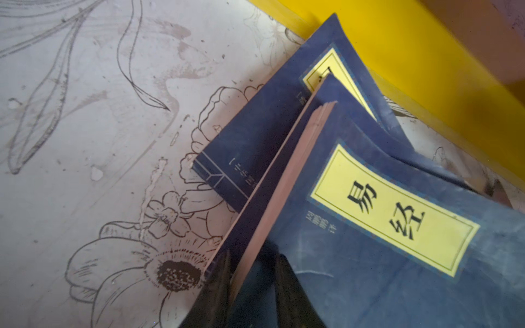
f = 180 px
Operator: Working leftmost-first in the camera view, which should be grasped before the other, the top navy book at (232, 163) or the yellow label at (431, 233)?
Robot: The top navy book
Operator: Where should a highlight box go to cover the yellow label at (431, 233), right or left?
Robot: Right
